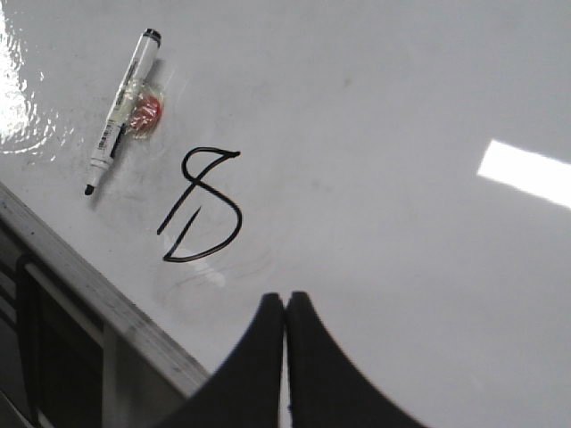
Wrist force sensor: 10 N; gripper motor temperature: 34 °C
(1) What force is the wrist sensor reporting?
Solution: 10 N
(2) Is point (525, 342) in excess of 12 inches from the lens?
Solution: no
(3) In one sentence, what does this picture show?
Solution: A gripper's dark fingertips reach over a shiny white surface holding a marker, a small red item in clear wrapping and a loose black figure-8 shape.
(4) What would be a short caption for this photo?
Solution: Marker and hand-drawn 8 on white surface
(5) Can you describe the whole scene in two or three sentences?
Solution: A glossy, pale surface fills most of the view, with a black-tipped marker and a small red item in clear wrapping near the upper left. Beside them is a black line shaped like an unfinished figure 8. Dark gripper fingers poke in at the bottom, and a bright patch of reflected light shows at the right.
